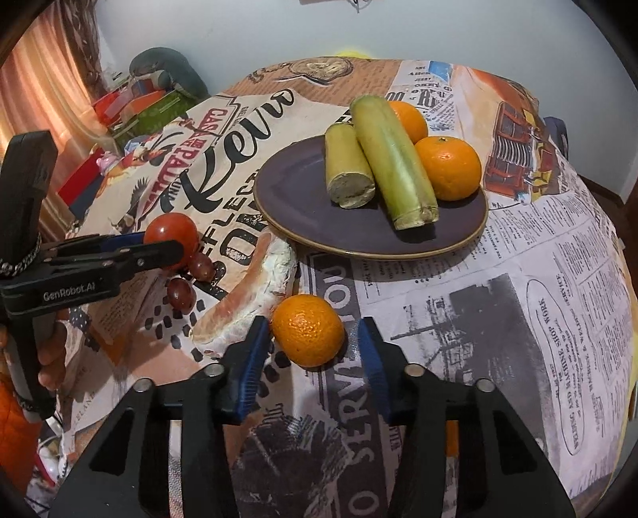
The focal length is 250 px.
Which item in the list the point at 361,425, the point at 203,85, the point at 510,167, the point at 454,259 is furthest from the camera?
the point at 203,85

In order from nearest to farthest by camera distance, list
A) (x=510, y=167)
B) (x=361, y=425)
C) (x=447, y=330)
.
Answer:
(x=361, y=425) → (x=447, y=330) → (x=510, y=167)

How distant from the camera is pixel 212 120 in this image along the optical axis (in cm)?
34.7

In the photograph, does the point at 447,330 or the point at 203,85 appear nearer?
the point at 447,330

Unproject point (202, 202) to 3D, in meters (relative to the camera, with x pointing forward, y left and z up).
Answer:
(0.231, 0.112, 0.064)

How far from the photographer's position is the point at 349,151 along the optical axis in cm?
17.4

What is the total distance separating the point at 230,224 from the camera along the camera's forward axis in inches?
7.95

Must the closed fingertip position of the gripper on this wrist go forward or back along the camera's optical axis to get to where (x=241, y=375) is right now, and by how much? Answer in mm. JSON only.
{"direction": "back", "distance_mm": 52}

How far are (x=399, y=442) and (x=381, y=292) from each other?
0.088 meters

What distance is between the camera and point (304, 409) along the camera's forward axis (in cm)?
10.9

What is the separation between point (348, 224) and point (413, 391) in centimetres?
12.3

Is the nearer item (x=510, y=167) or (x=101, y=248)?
(x=101, y=248)

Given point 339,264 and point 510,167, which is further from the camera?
point 510,167

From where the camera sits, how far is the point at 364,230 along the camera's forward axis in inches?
6.43

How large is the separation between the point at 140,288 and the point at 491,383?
0.249 meters

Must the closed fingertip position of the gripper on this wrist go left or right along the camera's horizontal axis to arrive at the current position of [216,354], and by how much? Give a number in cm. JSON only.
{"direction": "left", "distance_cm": 5.5}

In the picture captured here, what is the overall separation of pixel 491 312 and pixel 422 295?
1.93 inches

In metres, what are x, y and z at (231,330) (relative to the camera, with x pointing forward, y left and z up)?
(0.124, 0.043, -0.036)

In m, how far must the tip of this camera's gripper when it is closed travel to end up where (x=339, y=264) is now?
0.049

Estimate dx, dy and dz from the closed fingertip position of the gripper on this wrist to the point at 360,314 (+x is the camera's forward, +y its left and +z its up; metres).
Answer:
(0.008, -0.027, 0.007)

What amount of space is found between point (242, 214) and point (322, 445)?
18.1cm

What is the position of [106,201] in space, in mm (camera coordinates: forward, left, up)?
(263, 305, 93)

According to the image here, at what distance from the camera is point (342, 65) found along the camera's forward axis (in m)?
0.383

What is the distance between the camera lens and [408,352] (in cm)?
12.0

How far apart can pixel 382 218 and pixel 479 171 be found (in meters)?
0.092

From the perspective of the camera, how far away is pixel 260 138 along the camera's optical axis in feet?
0.961

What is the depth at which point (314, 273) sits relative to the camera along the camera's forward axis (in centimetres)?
15.9
